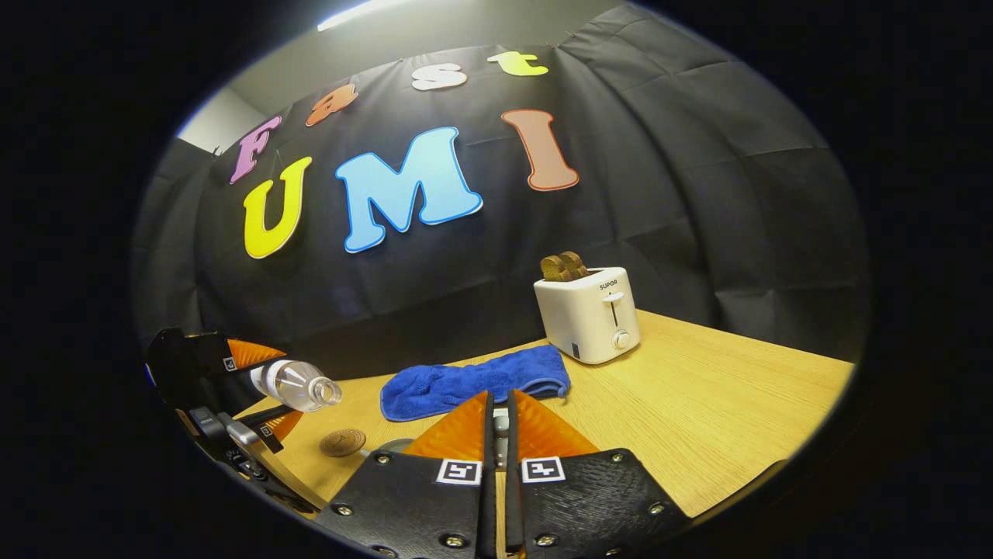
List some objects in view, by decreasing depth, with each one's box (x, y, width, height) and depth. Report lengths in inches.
- brown letter I: [502, 109, 78, 82], 23.9 in
- blue letter M: [335, 127, 148, 126], 22.0 in
- blue towel: [381, 345, 189, 77], 14.8 in
- white toaster: [534, 267, 106, 97], 14.0 in
- round wooden coaster: [320, 429, 46, 28], 9.9 in

